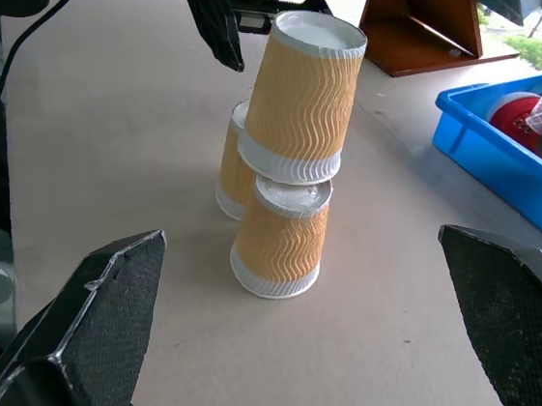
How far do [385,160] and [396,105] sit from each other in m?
0.12

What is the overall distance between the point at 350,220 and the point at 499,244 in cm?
26.0

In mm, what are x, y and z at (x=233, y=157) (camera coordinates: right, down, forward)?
(-29, -36, 294)

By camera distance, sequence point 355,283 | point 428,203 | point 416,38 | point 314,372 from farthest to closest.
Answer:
point 416,38 > point 428,203 > point 355,283 > point 314,372

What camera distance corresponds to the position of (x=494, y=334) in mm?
78

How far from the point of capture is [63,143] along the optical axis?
14.56 inches

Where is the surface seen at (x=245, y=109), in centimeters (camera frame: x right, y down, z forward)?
(-2.0, -7.3, 29.6)

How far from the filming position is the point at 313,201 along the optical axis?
0.790 feet

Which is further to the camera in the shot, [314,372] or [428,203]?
[428,203]

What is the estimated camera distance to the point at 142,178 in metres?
0.35

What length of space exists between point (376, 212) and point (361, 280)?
0.08m

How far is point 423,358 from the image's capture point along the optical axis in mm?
258

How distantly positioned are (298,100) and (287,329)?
0.15 metres

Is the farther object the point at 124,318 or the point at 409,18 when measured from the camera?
the point at 409,18

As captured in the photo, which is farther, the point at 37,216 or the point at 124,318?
the point at 37,216

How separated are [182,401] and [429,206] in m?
0.27

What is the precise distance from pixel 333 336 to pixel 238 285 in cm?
7.7

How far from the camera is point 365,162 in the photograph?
0.40 m

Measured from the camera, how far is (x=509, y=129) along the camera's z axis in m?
0.40

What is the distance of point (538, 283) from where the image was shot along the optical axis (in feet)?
0.22

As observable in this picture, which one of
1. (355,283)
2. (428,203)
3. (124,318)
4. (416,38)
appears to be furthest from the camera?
(416,38)

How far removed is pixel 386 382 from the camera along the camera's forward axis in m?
0.24

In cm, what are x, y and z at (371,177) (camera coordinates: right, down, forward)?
(10.1, -2.6, 38.6)
